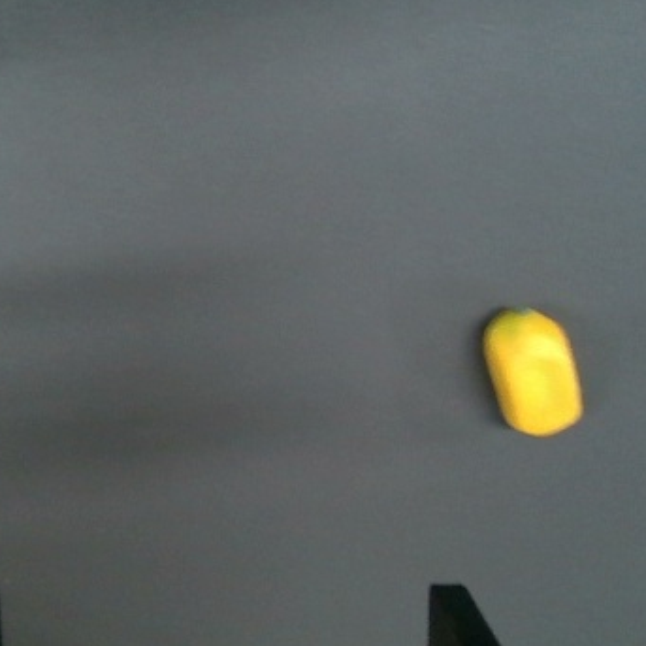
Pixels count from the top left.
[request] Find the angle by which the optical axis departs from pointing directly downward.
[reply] Approx. 19°.
